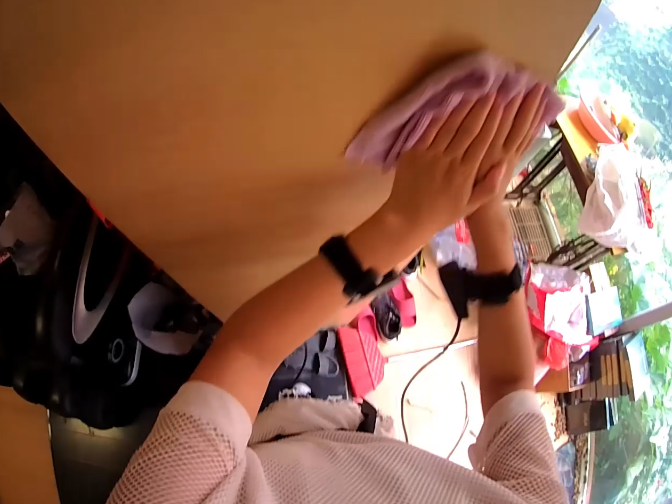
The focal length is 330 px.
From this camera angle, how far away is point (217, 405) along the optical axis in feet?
0.73

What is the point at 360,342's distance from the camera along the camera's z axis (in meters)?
1.38

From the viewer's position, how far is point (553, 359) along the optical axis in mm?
1175

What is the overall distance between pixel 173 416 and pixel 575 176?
1.60m

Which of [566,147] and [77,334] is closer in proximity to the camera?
[77,334]

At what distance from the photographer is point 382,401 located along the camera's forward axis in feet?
4.49

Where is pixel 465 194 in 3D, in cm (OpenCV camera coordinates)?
(12.3, -5.3, 28.8)

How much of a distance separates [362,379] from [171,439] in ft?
4.12

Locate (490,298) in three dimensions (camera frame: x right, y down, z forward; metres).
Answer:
(0.177, 0.053, 0.342)

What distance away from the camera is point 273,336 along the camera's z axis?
0.975ft

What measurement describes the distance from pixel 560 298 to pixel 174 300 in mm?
1670

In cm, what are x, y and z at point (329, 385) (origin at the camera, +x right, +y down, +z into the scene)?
(-1.8, 56.6, 131.5)

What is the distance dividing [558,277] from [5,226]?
2.22m

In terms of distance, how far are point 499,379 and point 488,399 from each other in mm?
28

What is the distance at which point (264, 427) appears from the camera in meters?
0.42

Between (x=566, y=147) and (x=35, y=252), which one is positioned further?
(x=566, y=147)

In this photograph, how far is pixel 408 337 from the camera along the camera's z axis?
144.5 cm

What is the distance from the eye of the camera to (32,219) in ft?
2.33

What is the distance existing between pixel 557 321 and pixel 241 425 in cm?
144.4

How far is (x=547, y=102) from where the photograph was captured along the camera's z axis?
0.755 ft
